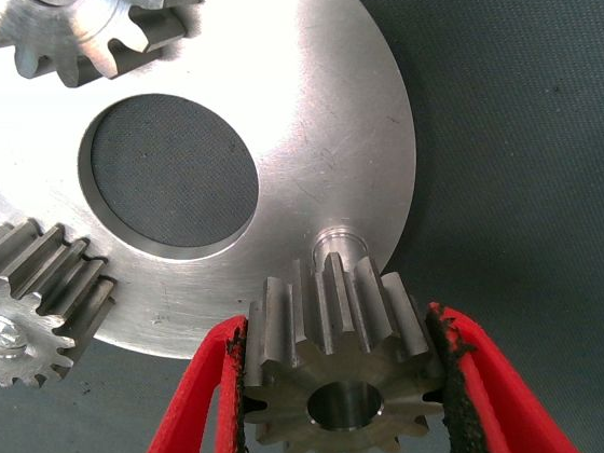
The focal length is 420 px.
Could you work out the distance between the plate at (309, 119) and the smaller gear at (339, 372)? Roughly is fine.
approximately 6 cm

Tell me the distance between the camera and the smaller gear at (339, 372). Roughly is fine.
approximately 8 cm

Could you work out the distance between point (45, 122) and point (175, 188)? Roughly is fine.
approximately 4 cm

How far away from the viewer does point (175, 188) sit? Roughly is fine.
approximately 12 cm

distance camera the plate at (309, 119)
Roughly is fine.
approximately 11 cm

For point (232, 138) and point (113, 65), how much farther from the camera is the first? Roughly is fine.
approximately 4 cm

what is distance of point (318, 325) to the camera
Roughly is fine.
approximately 8 cm

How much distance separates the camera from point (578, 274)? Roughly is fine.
approximately 14 cm

